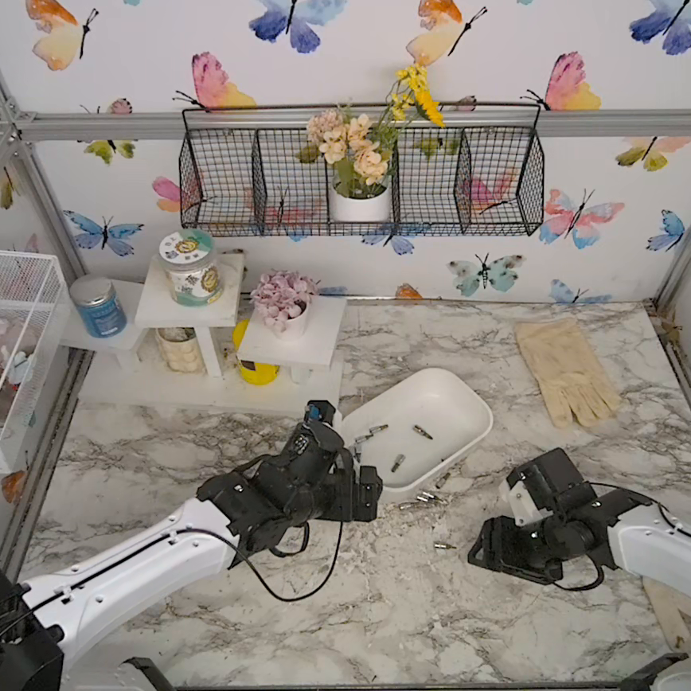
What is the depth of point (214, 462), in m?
1.001
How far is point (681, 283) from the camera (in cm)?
120.2
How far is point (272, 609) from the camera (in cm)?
85.2
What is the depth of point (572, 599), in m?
0.864
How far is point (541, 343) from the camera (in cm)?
116.2
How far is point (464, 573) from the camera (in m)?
0.886
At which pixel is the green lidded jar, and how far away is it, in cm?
(194, 274), 85.9 cm
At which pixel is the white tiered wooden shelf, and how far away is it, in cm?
(219, 357), 107.0 cm
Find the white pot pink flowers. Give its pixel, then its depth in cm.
(283, 298), 88.5 cm
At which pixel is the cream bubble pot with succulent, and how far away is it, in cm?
(180, 347), 105.2 cm
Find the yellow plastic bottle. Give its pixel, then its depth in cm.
(256, 374), 105.2 cm
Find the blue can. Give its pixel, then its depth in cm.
(102, 312), 92.1 cm
